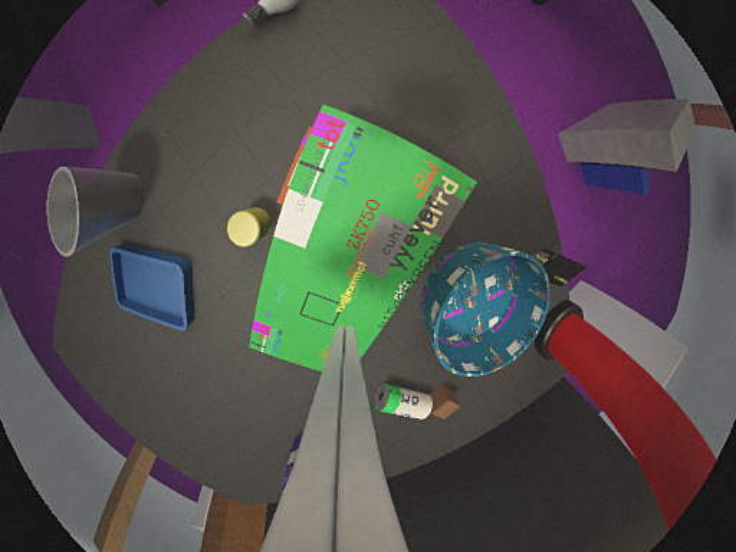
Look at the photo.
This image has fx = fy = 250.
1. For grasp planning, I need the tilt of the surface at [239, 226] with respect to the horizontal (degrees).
Around 0°
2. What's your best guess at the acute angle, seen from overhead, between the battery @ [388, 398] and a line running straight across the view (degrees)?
Around 28°
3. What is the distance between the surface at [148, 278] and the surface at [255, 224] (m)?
Around 0.160 metres
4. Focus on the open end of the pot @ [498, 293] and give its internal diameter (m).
Around 0.118 metres
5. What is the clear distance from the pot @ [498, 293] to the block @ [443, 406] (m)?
Around 0.064 metres
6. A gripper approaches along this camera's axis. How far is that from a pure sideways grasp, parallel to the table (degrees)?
Around 68°
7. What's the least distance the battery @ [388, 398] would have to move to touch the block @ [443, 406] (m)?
Around 0.006 metres
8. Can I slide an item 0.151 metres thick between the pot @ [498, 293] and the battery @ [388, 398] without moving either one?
No
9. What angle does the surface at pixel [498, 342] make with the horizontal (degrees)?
Around 84°
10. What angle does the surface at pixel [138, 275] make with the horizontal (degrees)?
Around 0°
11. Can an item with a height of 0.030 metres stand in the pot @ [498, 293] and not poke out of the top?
Yes
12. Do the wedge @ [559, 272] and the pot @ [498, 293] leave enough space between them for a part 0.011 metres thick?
No
